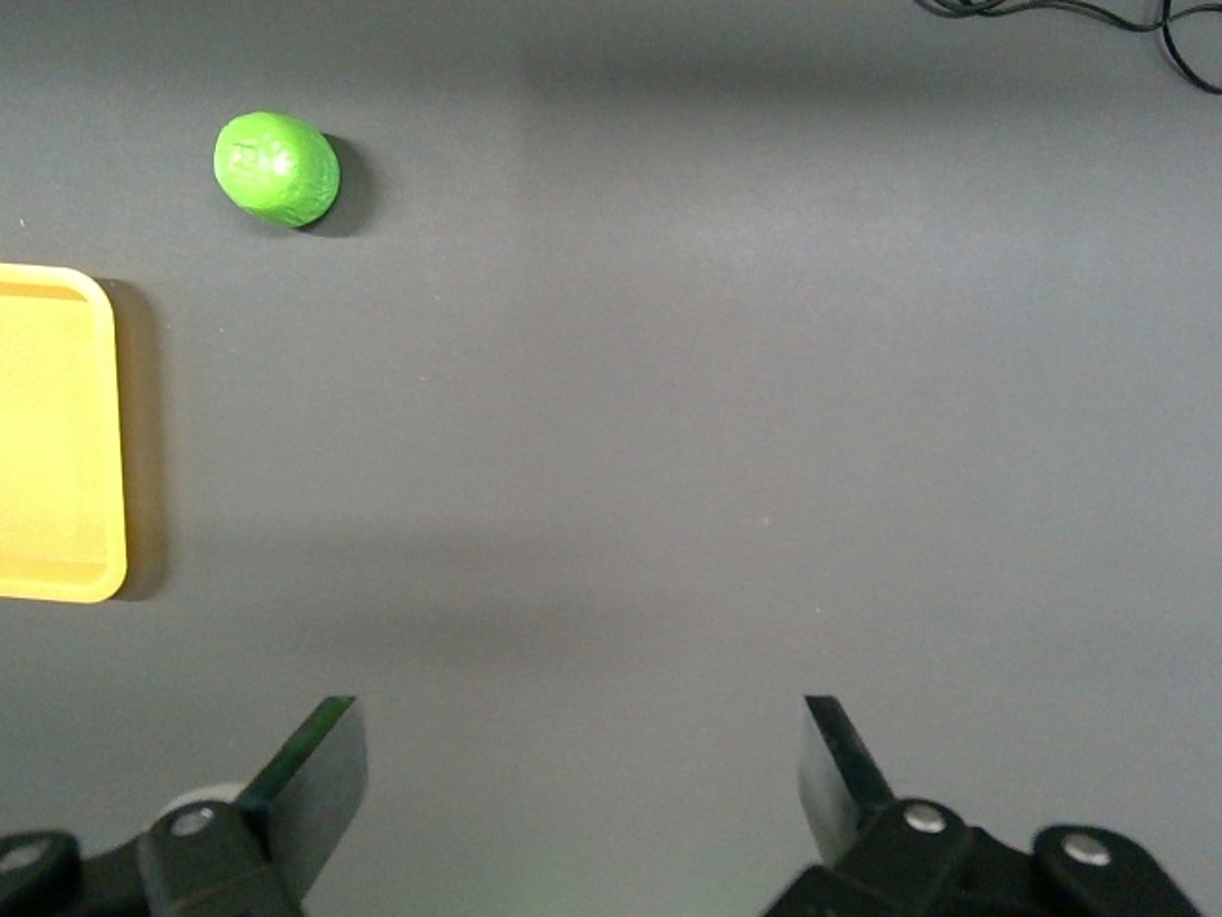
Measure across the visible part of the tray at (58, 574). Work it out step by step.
Physical size ≈ 26.2 cm
Edges: (63, 268), (63, 600)
Size in pixels = 600 - 268 = 332 px
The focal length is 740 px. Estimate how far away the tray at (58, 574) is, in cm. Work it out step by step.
Depth = focal length × physical size / size in pixels = 740 × 26.2 / 332 = 58.4 cm
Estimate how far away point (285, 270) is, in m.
0.566
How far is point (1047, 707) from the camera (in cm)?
60.1
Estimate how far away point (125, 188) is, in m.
0.561
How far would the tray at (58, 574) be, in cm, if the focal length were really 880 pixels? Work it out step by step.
Depth = focal length × physical size / size in pixels = 880 × 26.2 / 332 = 69.4 cm
